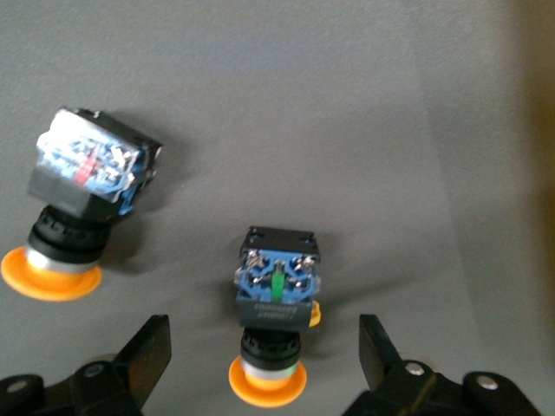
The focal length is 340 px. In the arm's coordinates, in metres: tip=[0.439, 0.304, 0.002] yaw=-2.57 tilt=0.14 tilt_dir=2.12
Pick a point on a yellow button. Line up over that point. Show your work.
Yellow button: at (275, 291)
Where the gripper would land: (257, 331)
Offset right in the picture ≈ 0.008 m
Offset up in the picture ≈ 0.026 m
Picture right, in the arm's axes = (cos(yaw), sin(yaw)) = (cos(-2.57), sin(-2.57)) = (-0.841, -0.541)
Picture up, in the arm's axes = (-sin(yaw), cos(yaw)) = (0.541, -0.841)
Move = offset right × picture right + offset up × picture up = 0.008 × (-0.841, -0.541) + 0.026 × (0.541, -0.841) = (0.007, -0.026) m
Target = tip + move = (0.439, 0.304) + (0.007, -0.026) = (0.446, 0.278) m
Length of the move = √(0.007² + (-0.026)²) = 0.027 m
Lined up already (within 0.02 m)? 0.027 ≥ 0.02, so no
